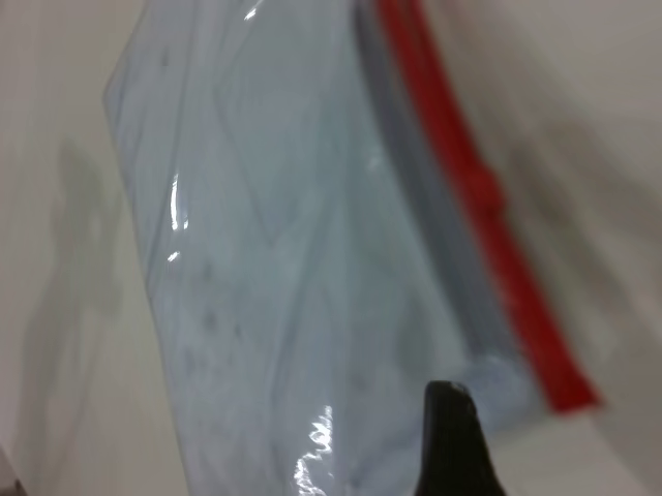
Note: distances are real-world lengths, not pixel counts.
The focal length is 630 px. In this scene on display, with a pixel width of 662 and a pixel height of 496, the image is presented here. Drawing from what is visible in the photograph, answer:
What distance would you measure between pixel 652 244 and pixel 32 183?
1.294 feet

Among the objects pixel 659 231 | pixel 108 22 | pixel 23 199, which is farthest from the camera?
pixel 23 199

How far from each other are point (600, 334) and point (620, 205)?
2.7 cm

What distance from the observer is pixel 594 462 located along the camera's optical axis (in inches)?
5.18

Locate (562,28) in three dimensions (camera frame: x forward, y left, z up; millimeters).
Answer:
(139, -52, 49)

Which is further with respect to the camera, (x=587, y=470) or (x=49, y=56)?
(x=49, y=56)

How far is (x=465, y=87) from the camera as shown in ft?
0.52

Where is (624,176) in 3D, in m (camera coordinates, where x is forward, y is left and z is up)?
(0.128, -0.060, 0.016)

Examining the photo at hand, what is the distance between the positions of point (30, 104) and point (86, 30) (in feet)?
0.35

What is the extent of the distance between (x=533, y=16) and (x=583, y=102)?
2.5cm

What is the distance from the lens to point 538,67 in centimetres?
14.3

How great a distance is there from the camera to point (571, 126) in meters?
0.14

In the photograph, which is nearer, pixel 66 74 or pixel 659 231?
pixel 659 231

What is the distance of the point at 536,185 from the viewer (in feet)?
0.47

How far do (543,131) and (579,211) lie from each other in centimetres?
2.0

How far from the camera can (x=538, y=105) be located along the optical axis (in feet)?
0.47

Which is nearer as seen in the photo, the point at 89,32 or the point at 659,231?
the point at 659,231

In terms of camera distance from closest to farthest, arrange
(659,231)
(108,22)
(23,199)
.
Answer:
1. (659,231)
2. (108,22)
3. (23,199)

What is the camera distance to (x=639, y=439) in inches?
4.92

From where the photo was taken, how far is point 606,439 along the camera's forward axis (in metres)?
0.13

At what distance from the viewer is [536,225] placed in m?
0.14

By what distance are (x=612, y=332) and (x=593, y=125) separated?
43mm

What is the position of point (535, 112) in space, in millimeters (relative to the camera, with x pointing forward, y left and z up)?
(144, -48, 32)
